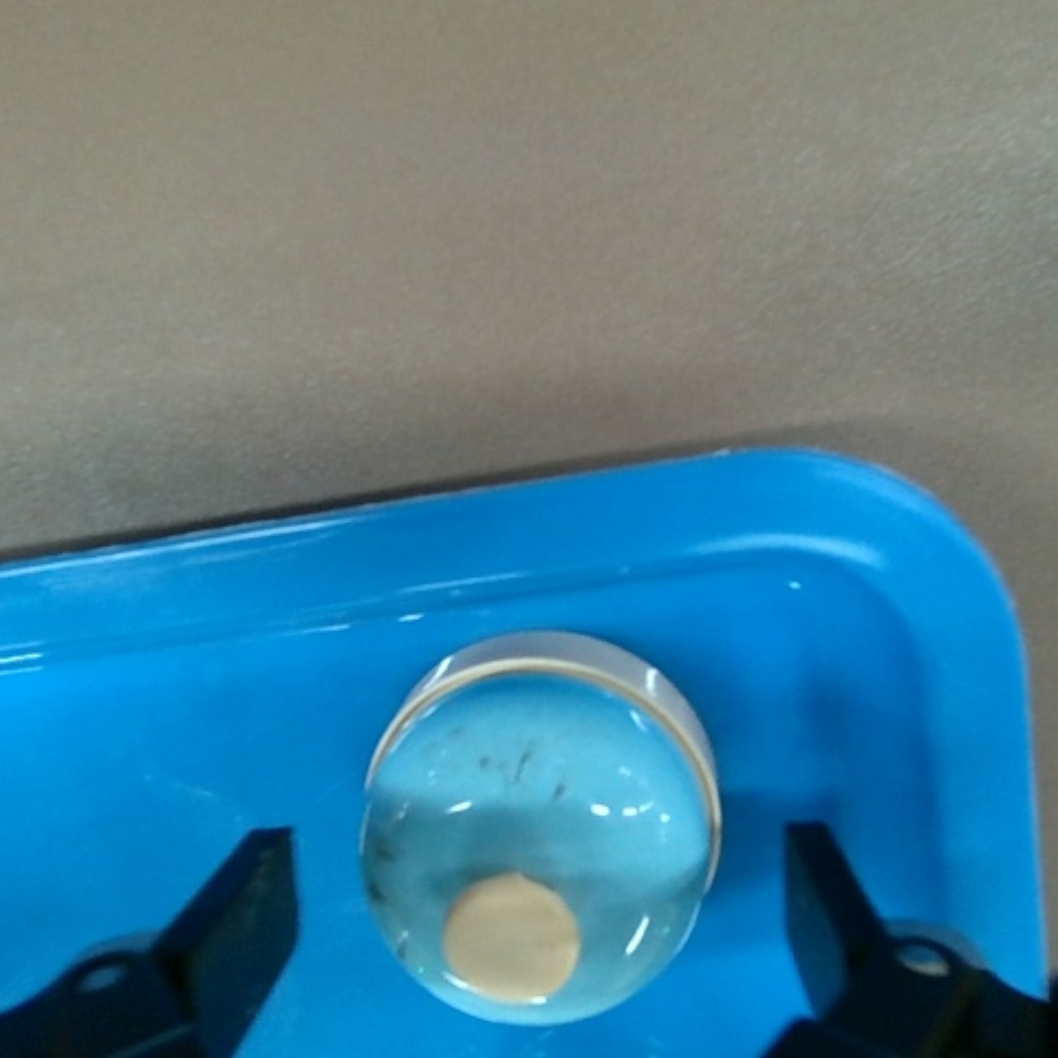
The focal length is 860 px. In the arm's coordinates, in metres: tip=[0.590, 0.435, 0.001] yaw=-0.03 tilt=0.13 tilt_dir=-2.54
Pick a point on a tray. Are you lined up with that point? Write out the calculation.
Tray: at (109, 710)
Where the gripper would land: (540, 842)
Offset right in the picture ≈ -0.085 m
Offset up in the picture ≈ 0.024 m
Picture right, in the arm's axes = (cos(yaw), sin(yaw)) = (cos(-0.03), sin(-0.03)) = (1.000, -0.030)
Picture up, in the arm's axes = (-sin(yaw), cos(yaw)) = (0.030, 1.000)
Move = offset right × picture right + offset up × picture up = -0.085 × (1.000, -0.030) + 0.024 × (0.030, 1.000) = (-0.084, 0.027) m
New position = tip + move = (0.590, 0.435) + (-0.084, 0.027) = (0.506, 0.462) m
Distance to move = √((-0.084)² + 0.027²) = 0.088 m
Lined up (within 0.02 m)? 0.088 ≥ 0.02, so no
